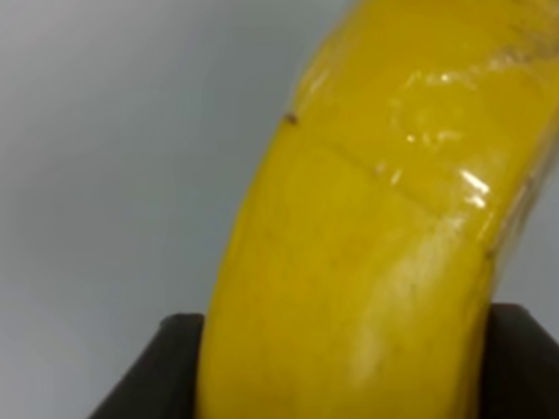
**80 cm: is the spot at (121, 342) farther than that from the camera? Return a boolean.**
False

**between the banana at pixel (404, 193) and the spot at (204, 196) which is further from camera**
The spot at (204, 196).

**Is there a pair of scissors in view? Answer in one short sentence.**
No, there are no scissors in view.

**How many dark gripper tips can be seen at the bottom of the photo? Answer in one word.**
Two

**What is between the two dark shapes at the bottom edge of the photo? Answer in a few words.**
A shiny yellow banana-like object

